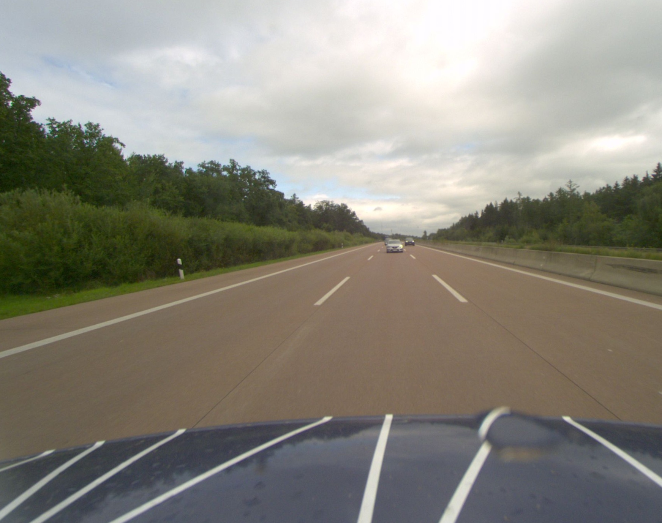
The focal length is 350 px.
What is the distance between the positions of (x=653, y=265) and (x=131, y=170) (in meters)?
56.2

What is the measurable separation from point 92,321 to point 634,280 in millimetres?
13360

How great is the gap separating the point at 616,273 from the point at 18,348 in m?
13.5

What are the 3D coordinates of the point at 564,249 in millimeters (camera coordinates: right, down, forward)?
(9633, -458, 12720)

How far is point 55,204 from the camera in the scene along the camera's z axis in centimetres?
1714

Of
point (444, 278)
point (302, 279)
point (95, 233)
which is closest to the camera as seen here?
point (444, 278)

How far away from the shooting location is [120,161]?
47556mm

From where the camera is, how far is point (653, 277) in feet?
23.7

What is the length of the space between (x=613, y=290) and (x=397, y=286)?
6.46m

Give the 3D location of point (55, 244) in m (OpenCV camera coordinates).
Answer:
(-10.96, -0.80, 16.37)

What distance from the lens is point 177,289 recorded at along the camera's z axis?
46.5 feet

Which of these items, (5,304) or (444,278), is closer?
(444,278)

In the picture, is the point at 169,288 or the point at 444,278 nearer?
the point at 444,278

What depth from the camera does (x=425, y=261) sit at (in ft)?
72.3

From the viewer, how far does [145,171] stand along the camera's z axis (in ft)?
184

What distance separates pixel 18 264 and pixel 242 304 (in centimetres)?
1119

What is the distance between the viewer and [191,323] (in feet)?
26.6

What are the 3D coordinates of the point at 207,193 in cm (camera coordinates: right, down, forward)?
(-1892, -1094, 5896)

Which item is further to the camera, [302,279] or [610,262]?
[302,279]

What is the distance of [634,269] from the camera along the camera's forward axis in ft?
26.0

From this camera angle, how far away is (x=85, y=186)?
44248 millimetres

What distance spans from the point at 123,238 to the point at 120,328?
41.7ft

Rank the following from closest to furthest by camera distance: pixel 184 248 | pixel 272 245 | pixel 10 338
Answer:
pixel 10 338
pixel 184 248
pixel 272 245
